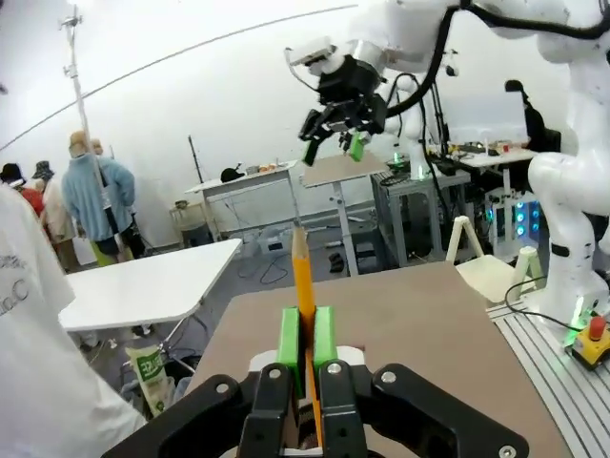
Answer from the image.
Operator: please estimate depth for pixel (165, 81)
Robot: 3.88 meters.
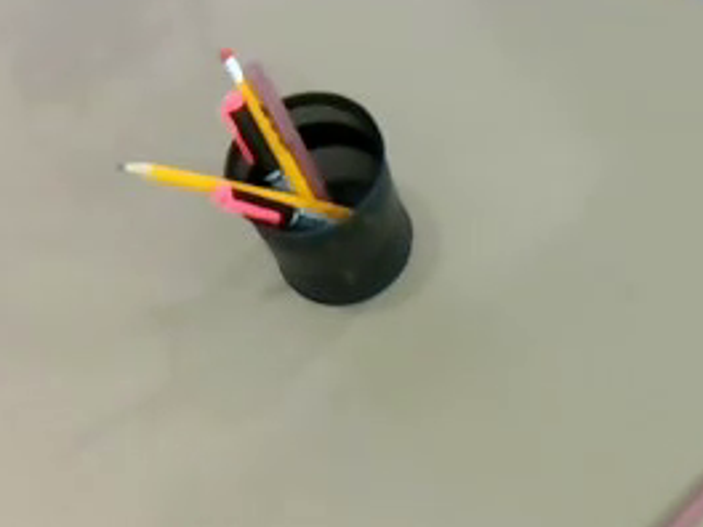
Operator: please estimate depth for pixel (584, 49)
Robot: 0.59 meters.
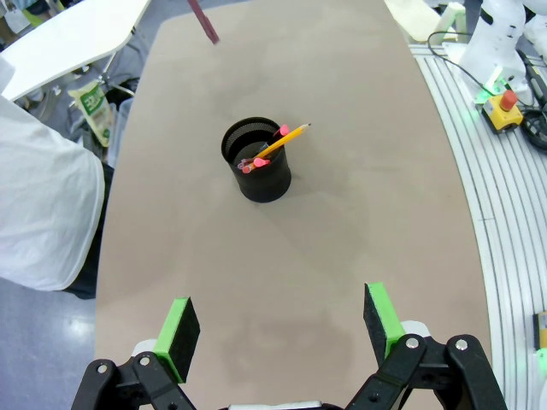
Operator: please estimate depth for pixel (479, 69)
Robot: 0.60 meters.
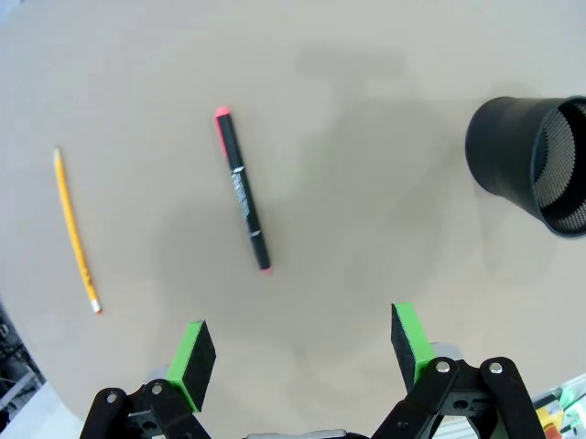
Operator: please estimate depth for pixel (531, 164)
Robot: 0.14 meters.
